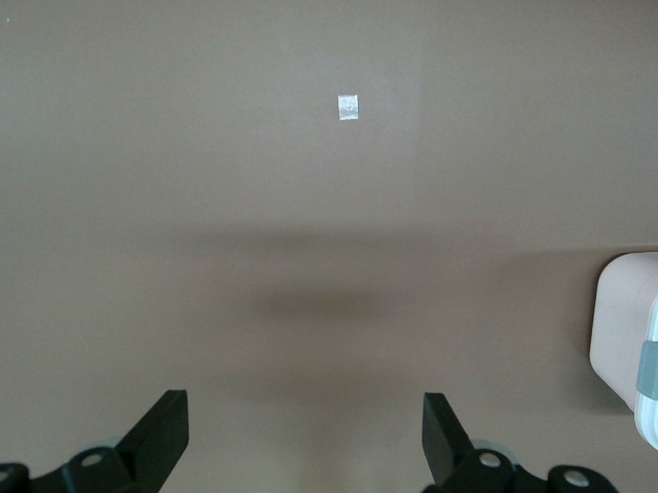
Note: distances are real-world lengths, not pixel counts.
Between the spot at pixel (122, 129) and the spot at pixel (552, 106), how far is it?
54 cm.
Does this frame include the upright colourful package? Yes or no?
No.
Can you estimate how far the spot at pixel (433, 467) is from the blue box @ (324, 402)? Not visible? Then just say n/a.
n/a
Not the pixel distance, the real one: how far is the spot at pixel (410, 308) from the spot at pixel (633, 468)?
46 cm.
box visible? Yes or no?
Yes.
